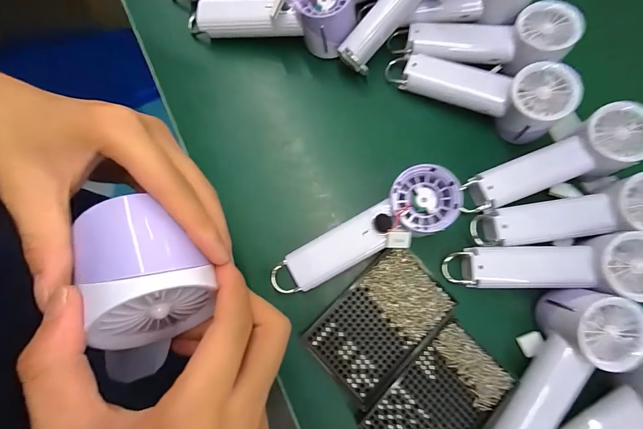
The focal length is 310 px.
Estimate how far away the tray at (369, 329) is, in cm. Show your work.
Endpoints: (429, 272), (329, 372)
True size ≈ 14.0 cm
Size in pixels = √((429 - 329)² + (372 - 272)²) = 141 px
Depth = focal length × true size / size in pixels = 310 × 14.0 / 141 = 30.8 cm
